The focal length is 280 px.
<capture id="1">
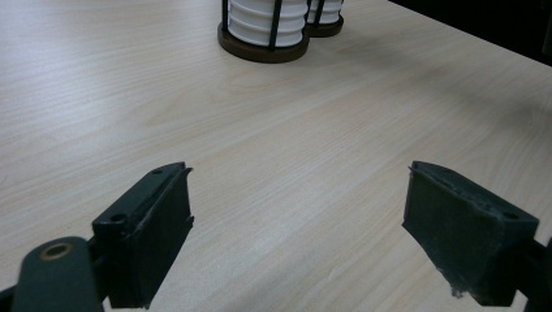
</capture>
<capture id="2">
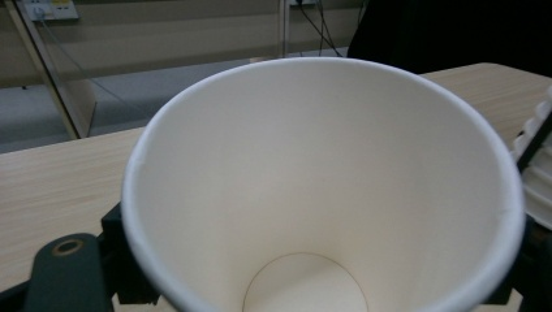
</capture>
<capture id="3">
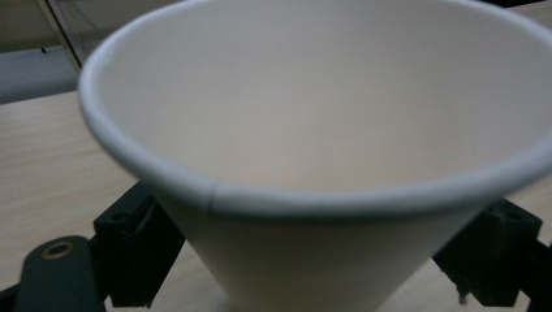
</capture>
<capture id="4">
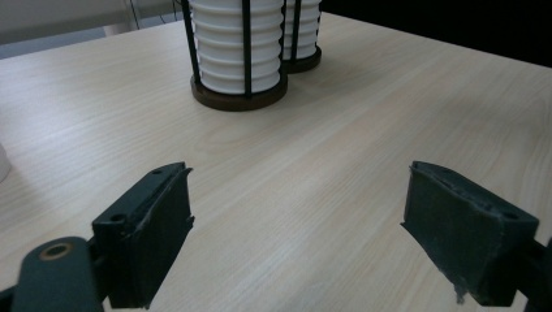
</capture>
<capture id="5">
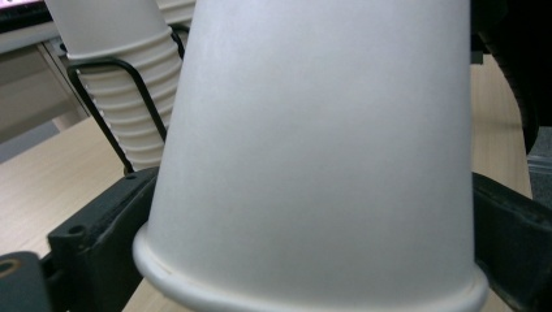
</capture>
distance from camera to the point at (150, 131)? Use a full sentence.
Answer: Looking through the camera, the point at (150, 131) is about 250 mm away.
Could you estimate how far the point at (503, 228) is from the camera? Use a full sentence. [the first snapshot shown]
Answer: The camera sees the point at (503, 228) at a depth of 62 mm.
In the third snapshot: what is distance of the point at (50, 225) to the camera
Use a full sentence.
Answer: From the lens, the point at (50, 225) is about 154 mm away.
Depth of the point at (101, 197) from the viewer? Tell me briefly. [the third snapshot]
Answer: The point at (101, 197) is at a depth of 169 mm.
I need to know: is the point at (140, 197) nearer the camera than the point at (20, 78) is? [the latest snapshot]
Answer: yes
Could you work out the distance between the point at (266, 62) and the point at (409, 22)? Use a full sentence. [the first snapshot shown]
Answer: The distance from the point at (266, 62) to the point at (409, 22) is 304 mm.
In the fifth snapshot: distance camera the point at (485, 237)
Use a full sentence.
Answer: The range from the camera to the point at (485, 237) is 65 mm.
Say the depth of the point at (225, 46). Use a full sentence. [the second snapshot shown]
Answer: The point at (225, 46) has a depth from the camera of 1559 mm.
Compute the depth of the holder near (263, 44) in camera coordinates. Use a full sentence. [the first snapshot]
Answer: Measured from the camera, the holder near (263, 44) is 294 mm away.
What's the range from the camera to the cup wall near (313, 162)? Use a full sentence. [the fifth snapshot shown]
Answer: The camera is separated from the cup wall near (313, 162) by 49 mm.
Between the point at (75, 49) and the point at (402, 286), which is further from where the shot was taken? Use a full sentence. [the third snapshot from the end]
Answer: Ranking the point at (402, 286) and the point at (75, 49) by depth, the farther comes out as the point at (75, 49).
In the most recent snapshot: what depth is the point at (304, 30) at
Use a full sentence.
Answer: The estimated depth of the point at (304, 30) from the camera is 50 mm.
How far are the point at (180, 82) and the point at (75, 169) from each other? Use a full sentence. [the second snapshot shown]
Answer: The distance from the point at (180, 82) to the point at (75, 169) is 1863 mm.
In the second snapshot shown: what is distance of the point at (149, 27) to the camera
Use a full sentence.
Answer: The distance from the camera to the point at (149, 27) is 1386 mm.
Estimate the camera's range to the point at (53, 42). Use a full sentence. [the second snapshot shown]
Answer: Measured from the camera, the point at (53, 42) is 1274 mm away.
